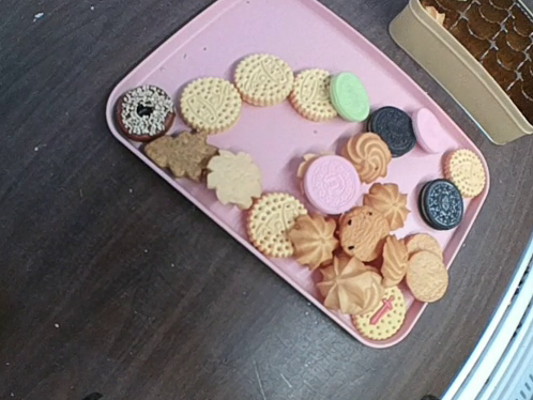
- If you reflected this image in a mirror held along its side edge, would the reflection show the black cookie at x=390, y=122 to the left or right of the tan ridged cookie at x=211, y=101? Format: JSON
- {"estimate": "left"}
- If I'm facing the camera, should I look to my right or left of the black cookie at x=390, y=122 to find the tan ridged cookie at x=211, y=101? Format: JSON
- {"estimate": "right"}
